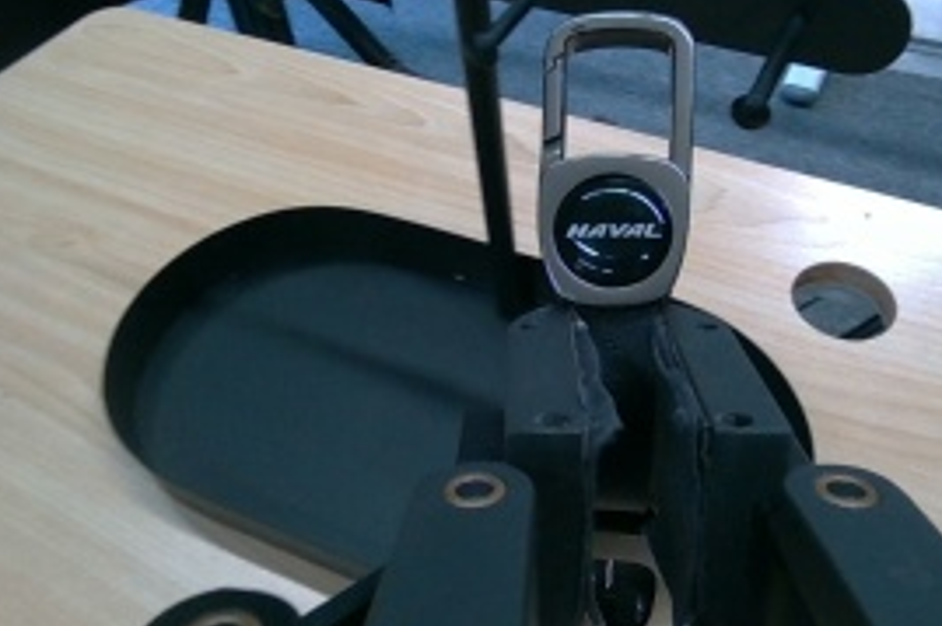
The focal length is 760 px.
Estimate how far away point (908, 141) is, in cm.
146.5
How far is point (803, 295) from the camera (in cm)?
38.5
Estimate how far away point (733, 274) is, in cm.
38.0
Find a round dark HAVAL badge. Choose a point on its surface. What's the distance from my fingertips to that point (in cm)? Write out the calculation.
Where the fingertips would meet: at (608, 369), depth ≈ 11.2 cm
Round dark HAVAL badge: at (614, 229), depth ≈ 10.9 cm
Ahead = object depth - fingertip depth = 10.9 - 11.2 = -0.3 cm
Right of the fingertips ≈ 0.1 cm
Down from the fingertips ≈ -2.0 cm
Distance = √(ahead² + right² + down²) = √((-0.3)² + 0.1² + (-2.0)²) = 2.0 cm
